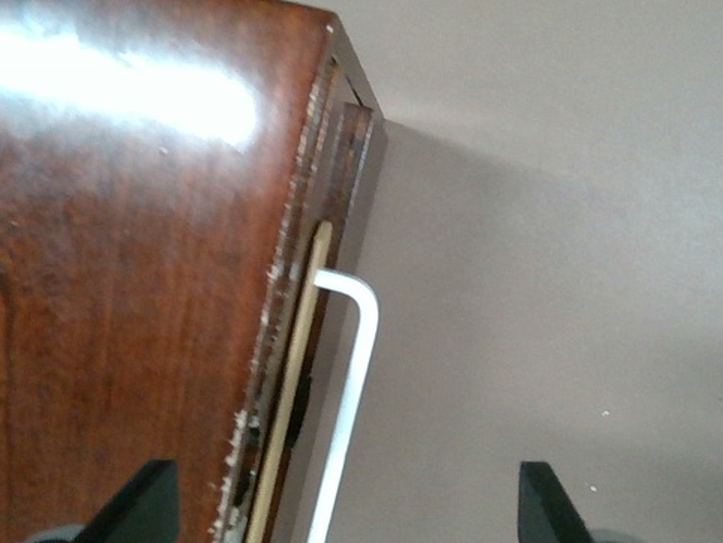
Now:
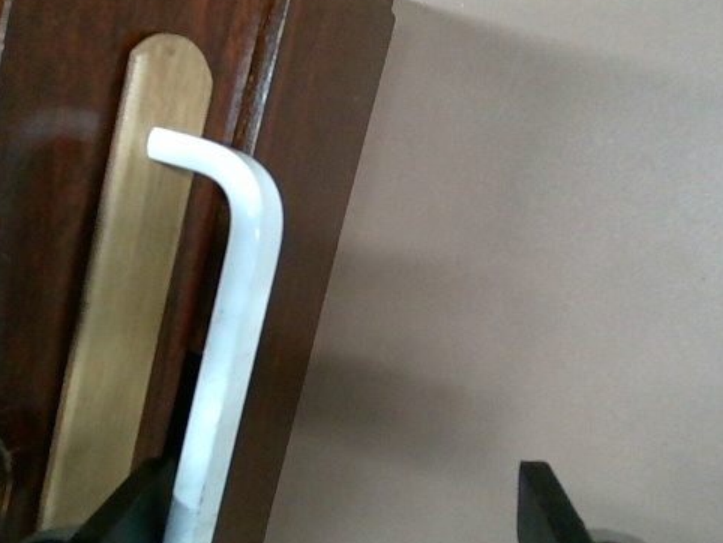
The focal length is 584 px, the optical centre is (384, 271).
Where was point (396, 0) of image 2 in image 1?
[387, 122]
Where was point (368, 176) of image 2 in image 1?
[368, 240]
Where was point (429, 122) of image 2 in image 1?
[410, 204]
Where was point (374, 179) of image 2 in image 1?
[372, 242]
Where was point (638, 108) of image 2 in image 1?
[542, 200]
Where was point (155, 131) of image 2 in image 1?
[319, 272]
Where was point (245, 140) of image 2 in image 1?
[333, 253]
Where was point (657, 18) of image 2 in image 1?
[553, 144]
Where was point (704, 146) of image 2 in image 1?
[581, 224]
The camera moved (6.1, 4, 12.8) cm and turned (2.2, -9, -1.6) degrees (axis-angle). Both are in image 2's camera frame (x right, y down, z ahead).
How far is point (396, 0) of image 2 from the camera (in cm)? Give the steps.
In image 1: (387, 122)
Lens distortion: small
Without the rotation = (387, 122) rotated by (-2.2, 9, 1.6) degrees = (483, 145)
Shift in y = 145 - 0 = 145 px
Pixels from centre = 145 - 271 = -126 px
Depth = (focal length * move down - pixels from centre * move ahead) / shift = (584 * 4 - (-126) * 12.8) / 145 = (2336 - (-1612.8)) / 145 = 3948.8 / 145 = 27.2 cm
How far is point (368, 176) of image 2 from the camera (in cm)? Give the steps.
In image 1: (368, 240)
Lens distortion: small
Without the rotation = (368, 240) rotated by (-2.2, 9, 1.6) degrees = (461, 263)
Shift in x = 461 - 368 = 93 px
Pixels from centre = 461 - 384 = 77 px
Depth = (focal length * move right - pixels from centre * move ahead) / shift = (584 * 6.1 - 77 * 12.8) / 93 = (3562.4 - 985.6) / 93 = 2576.8 / 93 = 27.7 cm
